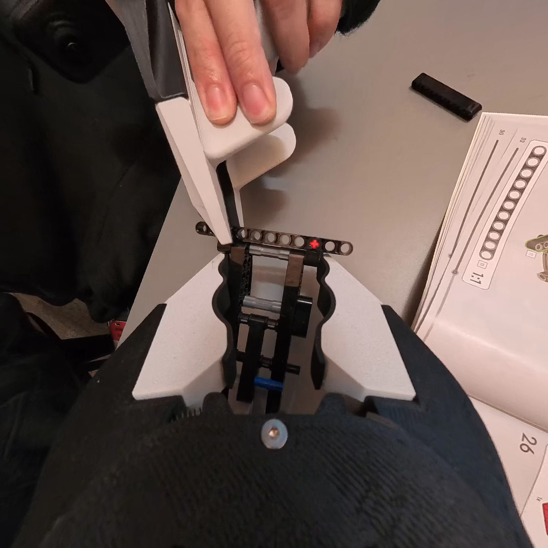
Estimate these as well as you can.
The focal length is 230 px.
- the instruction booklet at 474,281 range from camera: 13.8 centimetres.
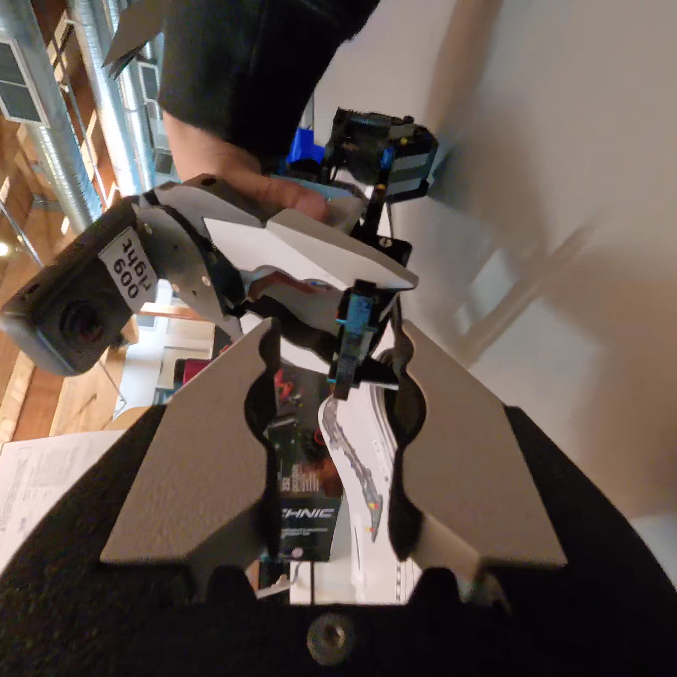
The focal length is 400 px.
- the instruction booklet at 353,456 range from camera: 31.6 centimetres.
